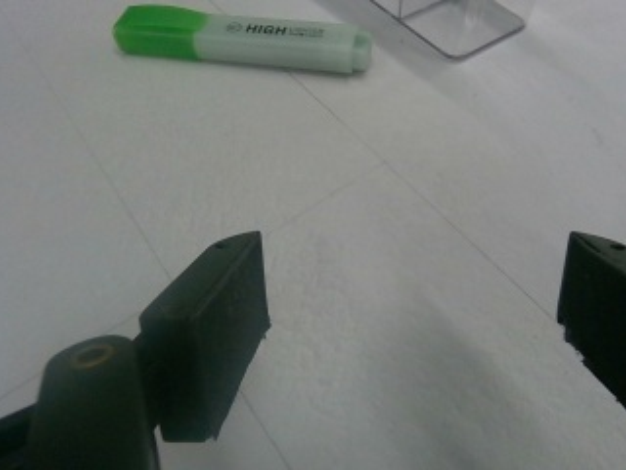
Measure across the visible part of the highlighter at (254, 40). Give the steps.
Physical size ≈ 12.1 cm
Endpoints: (114, 27), (369, 51)
Apparent size = √((369 − 114)² + (51 − 27)²) = 256 px
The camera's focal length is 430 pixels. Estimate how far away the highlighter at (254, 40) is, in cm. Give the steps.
Distance = focal length × physical size / apparent size = 430 × 12.1 / 256 = 20.3 cm
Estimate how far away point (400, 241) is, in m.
0.16
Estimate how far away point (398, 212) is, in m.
0.17
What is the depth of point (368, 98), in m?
0.20
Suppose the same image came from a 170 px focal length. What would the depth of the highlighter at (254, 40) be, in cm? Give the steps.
Distance = focal length × physical size / apparent size = 170 × 12.1 / 256 = 8.0 cm
